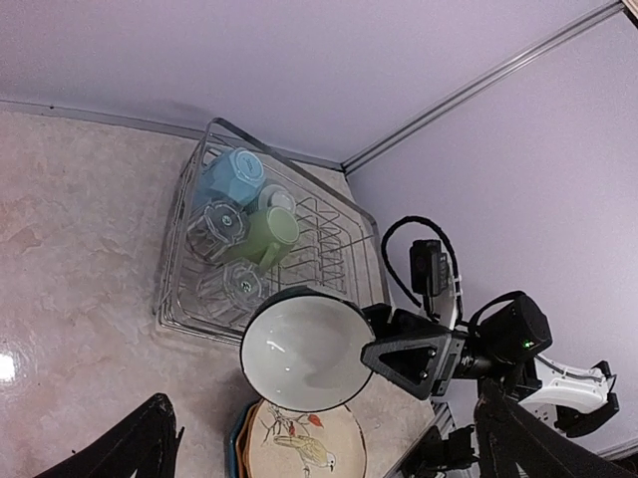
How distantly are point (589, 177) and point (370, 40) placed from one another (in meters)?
0.58

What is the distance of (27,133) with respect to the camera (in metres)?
0.34

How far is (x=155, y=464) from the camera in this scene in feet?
0.26

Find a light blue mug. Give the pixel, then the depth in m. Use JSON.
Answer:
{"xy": [231, 178], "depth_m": 0.430}

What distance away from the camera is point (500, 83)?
76.2 cm

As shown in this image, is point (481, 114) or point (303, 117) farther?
point (481, 114)

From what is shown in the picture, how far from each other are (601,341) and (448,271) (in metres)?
0.65

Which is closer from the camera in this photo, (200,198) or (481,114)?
(200,198)

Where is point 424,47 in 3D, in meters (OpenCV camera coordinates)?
(0.206, -0.381, 0.607)

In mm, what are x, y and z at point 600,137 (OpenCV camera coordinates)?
(658, -238, 618)

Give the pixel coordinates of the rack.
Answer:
(180, 300)

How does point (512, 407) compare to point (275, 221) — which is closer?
point (512, 407)

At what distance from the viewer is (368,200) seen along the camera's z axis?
1.01 m

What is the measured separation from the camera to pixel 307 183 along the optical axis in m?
0.63

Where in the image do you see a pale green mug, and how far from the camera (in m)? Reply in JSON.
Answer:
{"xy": [267, 234], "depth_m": 0.446}

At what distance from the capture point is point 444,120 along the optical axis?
867mm

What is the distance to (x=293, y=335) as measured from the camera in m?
0.29

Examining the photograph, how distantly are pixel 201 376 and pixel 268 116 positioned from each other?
0.50 meters

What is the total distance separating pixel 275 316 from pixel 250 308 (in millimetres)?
114

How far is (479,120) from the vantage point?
2.645 feet
